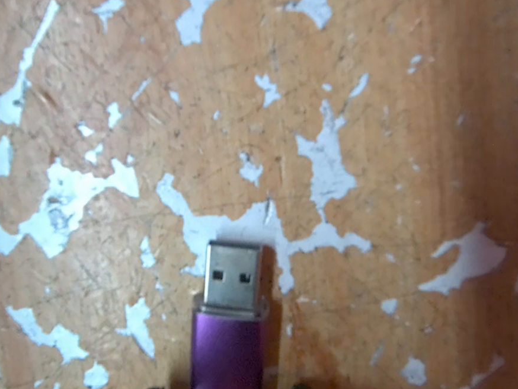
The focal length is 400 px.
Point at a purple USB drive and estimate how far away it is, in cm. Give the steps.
Pixel: (230, 308)
Endpoints: (192, 344), (262, 349)
Apparent size = √((262 - 192)² + (349 - 344)²) = 70 px
Physical size ≈ 1.6 cm
Depth = focal length · physical size / apparent size = 400 · 1.6 / 70 = 9.1 cm
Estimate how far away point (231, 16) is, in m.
0.09
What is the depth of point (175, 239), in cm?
9.6
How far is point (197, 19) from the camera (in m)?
0.09
